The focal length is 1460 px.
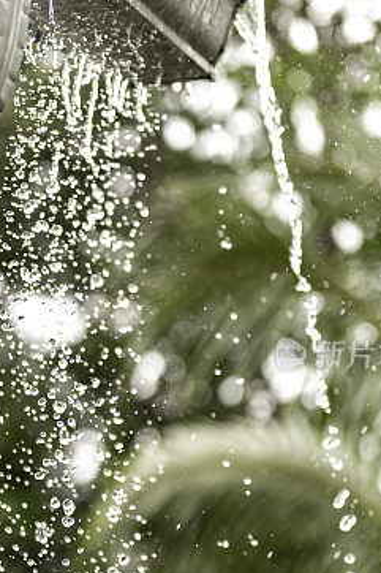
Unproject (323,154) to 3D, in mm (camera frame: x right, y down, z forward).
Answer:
(447, -445, 4982)

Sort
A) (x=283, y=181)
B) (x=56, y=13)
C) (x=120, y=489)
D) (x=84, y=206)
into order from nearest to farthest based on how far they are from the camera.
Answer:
(x=56, y=13)
(x=283, y=181)
(x=120, y=489)
(x=84, y=206)

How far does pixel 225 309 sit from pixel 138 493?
32.8 inches

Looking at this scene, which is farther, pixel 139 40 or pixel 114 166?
pixel 114 166

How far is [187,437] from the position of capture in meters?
3.88

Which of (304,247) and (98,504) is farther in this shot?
(98,504)

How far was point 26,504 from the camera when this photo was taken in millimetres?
5279

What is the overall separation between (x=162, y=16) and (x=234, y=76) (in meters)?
4.35

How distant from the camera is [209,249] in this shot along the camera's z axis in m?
3.91

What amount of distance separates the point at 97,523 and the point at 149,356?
66cm

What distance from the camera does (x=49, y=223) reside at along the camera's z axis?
18.2 feet

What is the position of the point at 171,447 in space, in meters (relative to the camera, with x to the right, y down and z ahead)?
(-0.05, 0.43, 3.87)

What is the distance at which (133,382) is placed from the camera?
5.18 m

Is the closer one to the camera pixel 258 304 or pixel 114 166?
pixel 258 304

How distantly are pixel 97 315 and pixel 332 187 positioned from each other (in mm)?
1284

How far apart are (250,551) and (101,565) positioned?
1.16 metres

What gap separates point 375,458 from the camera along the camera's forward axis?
3.55m

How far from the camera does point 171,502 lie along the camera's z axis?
14.6 ft

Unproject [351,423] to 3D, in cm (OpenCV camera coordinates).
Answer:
(38, 32, 346)

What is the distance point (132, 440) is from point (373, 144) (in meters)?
1.70

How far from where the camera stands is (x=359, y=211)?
3949mm

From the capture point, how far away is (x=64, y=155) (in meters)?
5.61

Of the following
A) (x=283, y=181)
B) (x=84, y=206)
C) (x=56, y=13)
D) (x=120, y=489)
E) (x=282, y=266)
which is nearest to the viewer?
(x=56, y=13)
